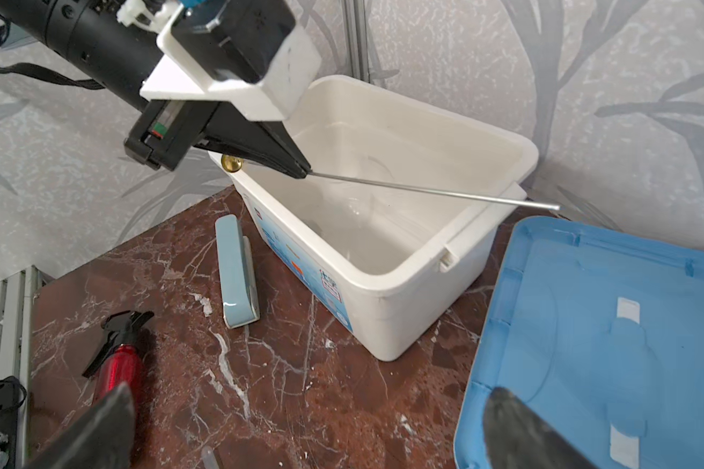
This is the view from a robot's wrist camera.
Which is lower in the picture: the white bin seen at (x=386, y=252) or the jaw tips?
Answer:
the jaw tips
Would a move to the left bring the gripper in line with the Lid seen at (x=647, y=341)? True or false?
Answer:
false
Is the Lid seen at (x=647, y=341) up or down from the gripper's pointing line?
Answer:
down
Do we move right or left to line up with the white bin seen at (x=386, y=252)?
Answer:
right
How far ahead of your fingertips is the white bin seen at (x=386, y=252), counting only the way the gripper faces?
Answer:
about 36.1 cm
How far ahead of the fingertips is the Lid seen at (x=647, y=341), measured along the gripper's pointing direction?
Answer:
about 19.8 cm
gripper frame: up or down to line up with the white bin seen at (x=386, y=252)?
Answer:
down
